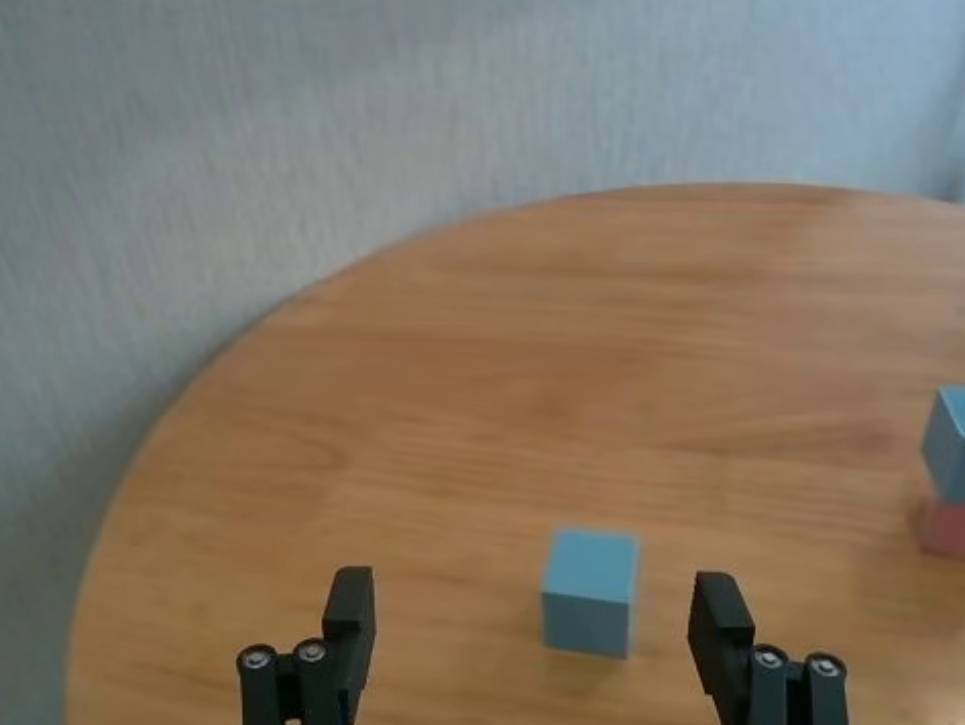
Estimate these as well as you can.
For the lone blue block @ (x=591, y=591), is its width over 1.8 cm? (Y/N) Y
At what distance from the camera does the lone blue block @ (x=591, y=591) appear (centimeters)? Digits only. 26.3
